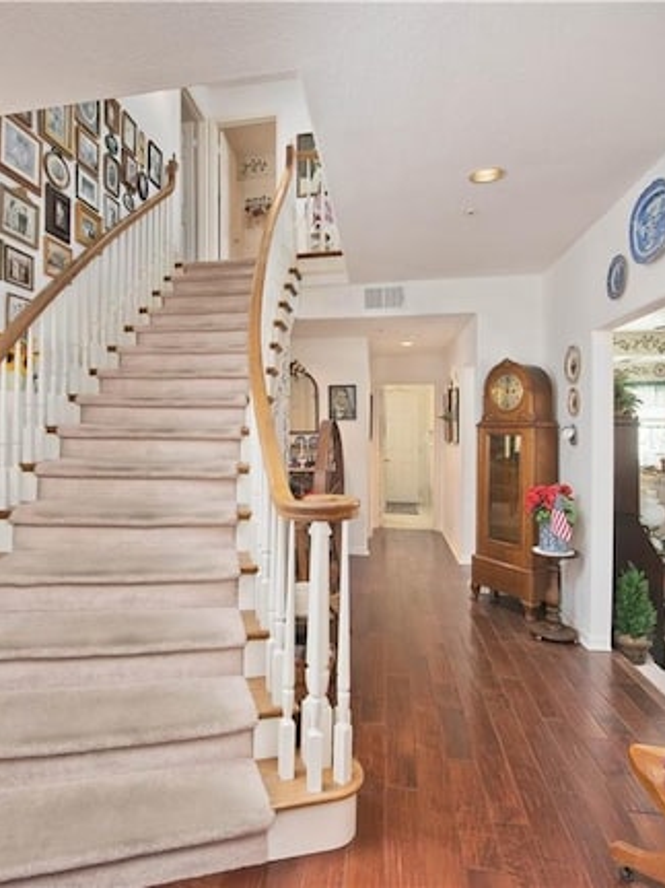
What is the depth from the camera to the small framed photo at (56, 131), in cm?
363.9
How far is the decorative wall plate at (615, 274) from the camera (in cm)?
320.1
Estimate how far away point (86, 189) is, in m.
4.03
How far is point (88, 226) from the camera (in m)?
4.00
